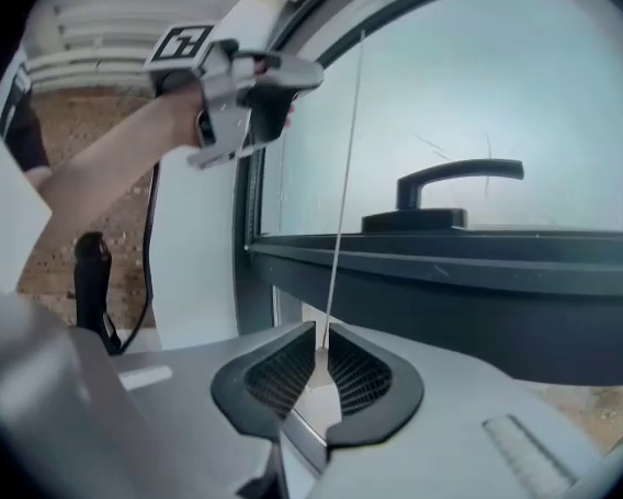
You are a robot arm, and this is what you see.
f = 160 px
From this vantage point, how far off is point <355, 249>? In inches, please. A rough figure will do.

7

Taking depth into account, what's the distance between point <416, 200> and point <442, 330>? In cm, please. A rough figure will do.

13

